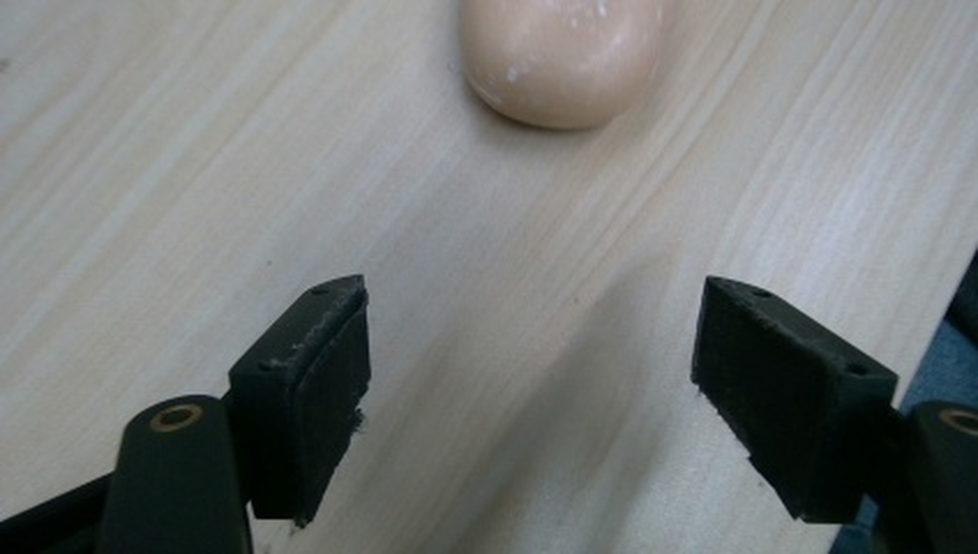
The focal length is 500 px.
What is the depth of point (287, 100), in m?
0.14
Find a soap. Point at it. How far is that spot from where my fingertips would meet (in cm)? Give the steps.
Where the fingertips would meet: at (534, 305), depth ≈ 11.2 cm
Soap: at (563, 58), depth ≈ 11.6 cm
Ahead = object depth − fingertip depth = 11.6 − 11.2 = 0.4 cm
Right of the fingertips ≈ 0.7 cm
Down from the fingertips ≈ -5.7 cm
Total distance = √(ahead² + right² + down²) = √(0.4² + 0.7² + (-5.7)²) = 5.8 cm
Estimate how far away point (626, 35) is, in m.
0.12
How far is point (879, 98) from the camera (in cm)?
14.0
